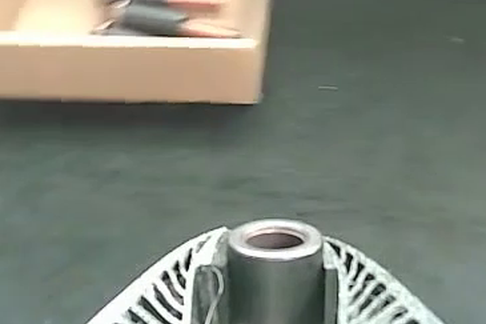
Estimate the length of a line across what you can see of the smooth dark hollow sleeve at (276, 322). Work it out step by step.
Physical size ≈ 2.0 cm
Edge pixels: (228, 322), (324, 322)
Apparent size = 324 − 228 = 96 px
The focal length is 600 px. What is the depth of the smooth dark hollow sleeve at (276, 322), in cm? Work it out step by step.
Distance from the camera = focal length × physical size ÷ apparent size = 600 × 2.0 ÷ 96 = 12.5 cm
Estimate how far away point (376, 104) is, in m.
0.333
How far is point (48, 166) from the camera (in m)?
0.312
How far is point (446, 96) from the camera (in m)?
0.336
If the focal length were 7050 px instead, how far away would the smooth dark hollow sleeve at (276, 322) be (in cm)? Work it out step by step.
Distance from the camera = focal length × physical size ÷ apparent size = 7050 × 2.0 ÷ 96 = 146.9 cm
